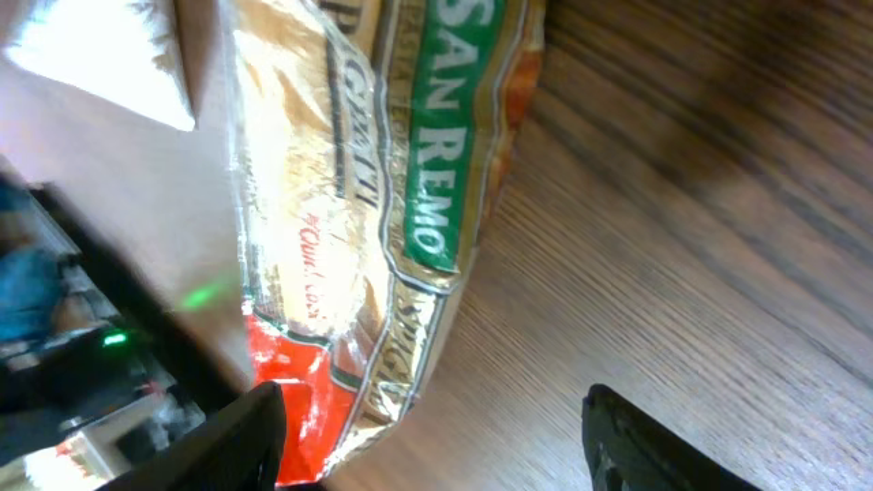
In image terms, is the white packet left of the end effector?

Yes.

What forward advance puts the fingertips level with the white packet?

12.7cm.

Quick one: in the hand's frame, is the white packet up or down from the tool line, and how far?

Up 7.1cm.

